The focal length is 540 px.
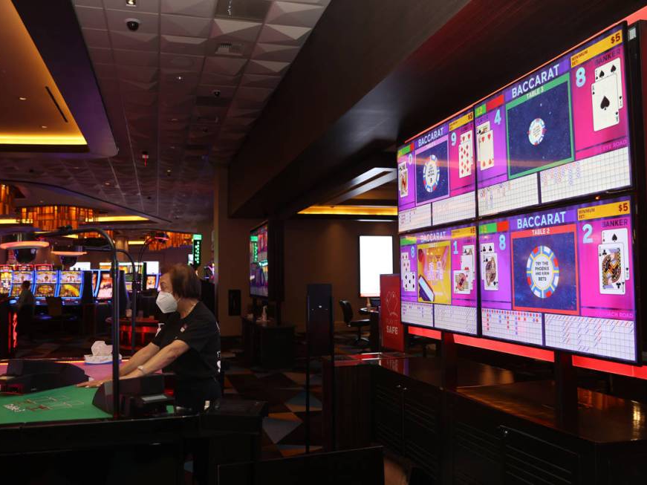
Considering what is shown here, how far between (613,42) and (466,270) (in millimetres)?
1286

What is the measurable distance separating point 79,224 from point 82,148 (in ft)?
30.4

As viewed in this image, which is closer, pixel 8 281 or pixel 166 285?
pixel 166 285

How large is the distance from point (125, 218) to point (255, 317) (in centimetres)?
1334

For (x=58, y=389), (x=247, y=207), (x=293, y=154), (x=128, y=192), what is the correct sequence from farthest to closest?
(x=128, y=192) > (x=247, y=207) > (x=293, y=154) > (x=58, y=389)

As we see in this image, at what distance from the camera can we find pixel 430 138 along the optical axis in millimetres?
3211

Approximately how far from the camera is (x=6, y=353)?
859 centimetres

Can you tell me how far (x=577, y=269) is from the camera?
2.02 m

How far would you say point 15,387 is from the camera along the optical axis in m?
2.61

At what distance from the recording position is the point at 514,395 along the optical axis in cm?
244

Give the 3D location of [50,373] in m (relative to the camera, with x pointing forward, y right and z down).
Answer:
(2.78, -1.40, 0.67)

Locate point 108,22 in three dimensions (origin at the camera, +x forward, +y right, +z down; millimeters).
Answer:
(4518, -1785, -1828)

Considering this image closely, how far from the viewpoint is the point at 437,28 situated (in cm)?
240

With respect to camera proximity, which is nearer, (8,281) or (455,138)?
(455,138)

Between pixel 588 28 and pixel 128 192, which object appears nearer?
pixel 588 28

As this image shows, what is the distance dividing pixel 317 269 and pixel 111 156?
5794mm

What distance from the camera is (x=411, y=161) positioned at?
3465 millimetres

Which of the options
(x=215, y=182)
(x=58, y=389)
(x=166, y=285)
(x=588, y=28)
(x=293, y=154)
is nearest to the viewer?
(x=588, y=28)

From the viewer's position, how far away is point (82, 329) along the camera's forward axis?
1278 cm

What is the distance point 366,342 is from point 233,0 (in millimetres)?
7696

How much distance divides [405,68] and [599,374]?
12.4 ft

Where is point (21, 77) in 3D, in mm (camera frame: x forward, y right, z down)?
(6041, -3361, -1833)

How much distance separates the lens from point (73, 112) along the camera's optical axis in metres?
6.40
